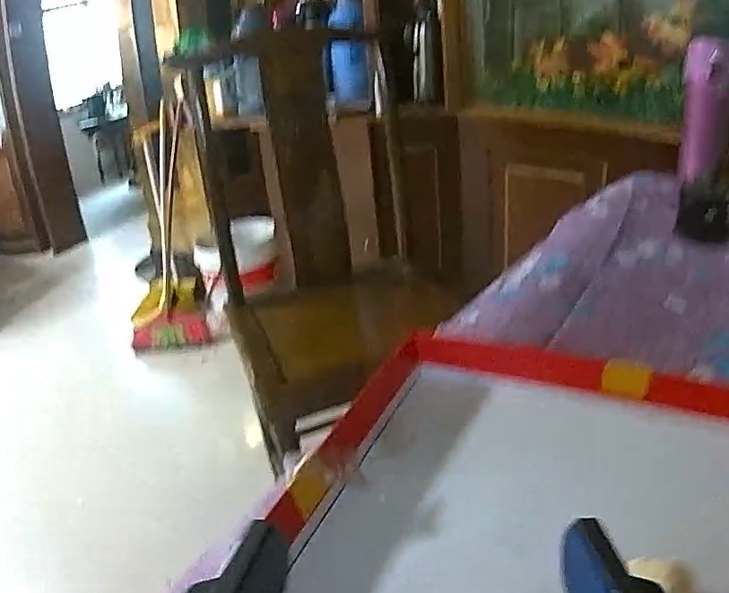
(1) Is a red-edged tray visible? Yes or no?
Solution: Yes
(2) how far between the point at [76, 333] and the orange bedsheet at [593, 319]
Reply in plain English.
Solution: I can't find the orange bedsheet in this picture.
